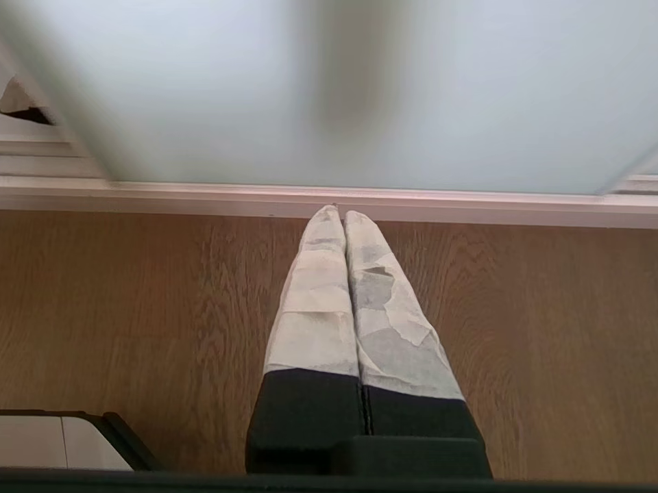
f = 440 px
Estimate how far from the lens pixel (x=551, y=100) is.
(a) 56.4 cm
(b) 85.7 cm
a
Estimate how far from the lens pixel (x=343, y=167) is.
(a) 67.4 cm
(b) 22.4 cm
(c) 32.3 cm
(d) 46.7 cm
a
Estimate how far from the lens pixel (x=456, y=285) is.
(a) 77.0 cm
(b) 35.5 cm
a
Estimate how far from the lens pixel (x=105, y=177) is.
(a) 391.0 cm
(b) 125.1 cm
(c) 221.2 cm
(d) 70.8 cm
d
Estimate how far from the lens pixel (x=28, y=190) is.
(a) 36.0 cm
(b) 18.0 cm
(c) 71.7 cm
c
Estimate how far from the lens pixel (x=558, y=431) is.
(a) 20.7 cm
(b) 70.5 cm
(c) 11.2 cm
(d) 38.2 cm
b
